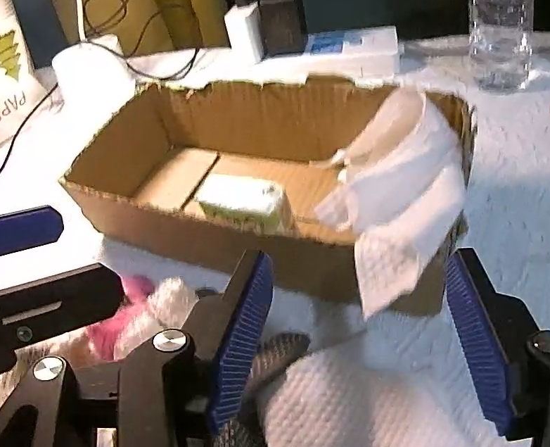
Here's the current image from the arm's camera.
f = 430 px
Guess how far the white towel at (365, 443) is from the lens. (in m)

0.187 m.

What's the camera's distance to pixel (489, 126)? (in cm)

31.9 cm.

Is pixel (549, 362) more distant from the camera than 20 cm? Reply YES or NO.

NO.

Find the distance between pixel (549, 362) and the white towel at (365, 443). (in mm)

143 mm.

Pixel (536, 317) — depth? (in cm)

20.1 cm.

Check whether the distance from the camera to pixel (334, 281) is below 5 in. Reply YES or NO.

NO.

